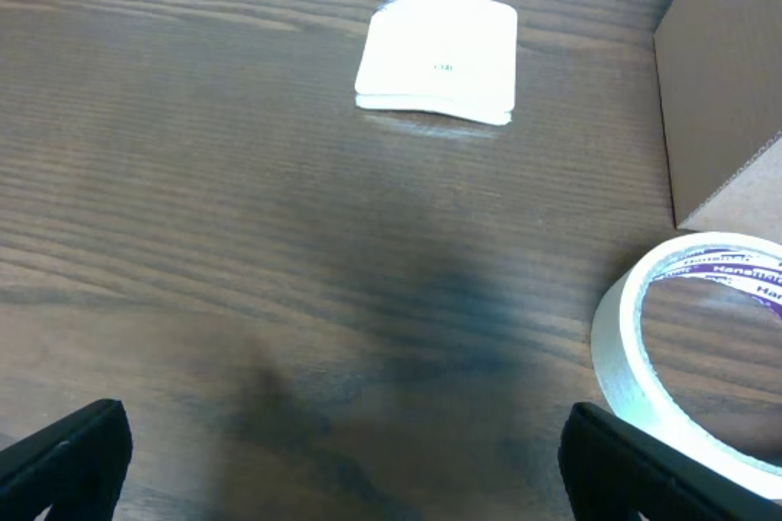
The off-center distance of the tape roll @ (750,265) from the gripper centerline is 157 mm to the right.
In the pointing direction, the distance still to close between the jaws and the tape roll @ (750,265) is 88 mm.
